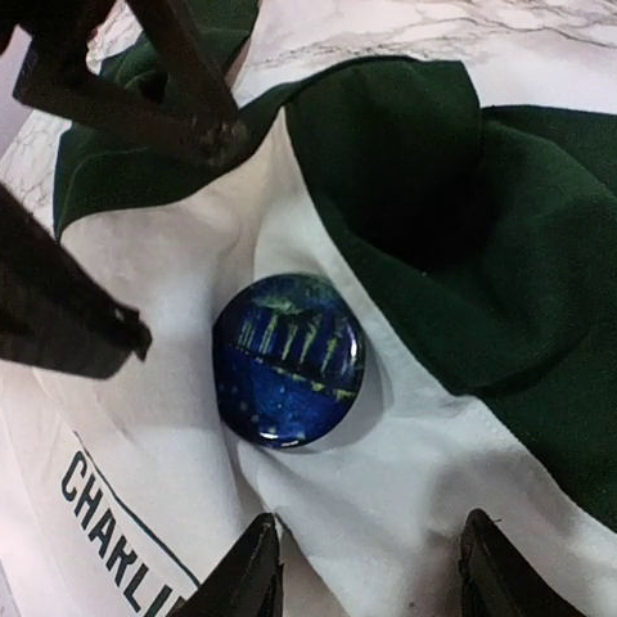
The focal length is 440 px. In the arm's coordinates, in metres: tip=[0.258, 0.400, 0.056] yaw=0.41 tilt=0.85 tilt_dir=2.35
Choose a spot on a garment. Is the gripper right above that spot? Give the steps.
Garment: pixel (552, 273)
Where the gripper would land: (379, 528)
Error right in the picture ≈ 0.047 m
Error up in the picture ≈ 0.059 m
Picture right, in the arm's axes = (cos(yaw), sin(yaw)) = (cos(0.41), sin(0.41)) = (0.917, 0.399)
Picture up, in the arm's axes = (-sin(yaw), cos(yaw)) = (-0.399, 0.917)
Move = error right × picture right + error up × picture up = 0.047 × (0.917, 0.399) + 0.059 × (-0.399, 0.917) = (0.020, 0.073) m
Goal = tip + move = (0.258, 0.400) + (0.020, 0.073) = (0.278, 0.473) m
Distance to move = √(0.020² + 0.073²) = 0.076 m
Lined up (within 0.02 m)? 0.076 ≥ 0.02, so no
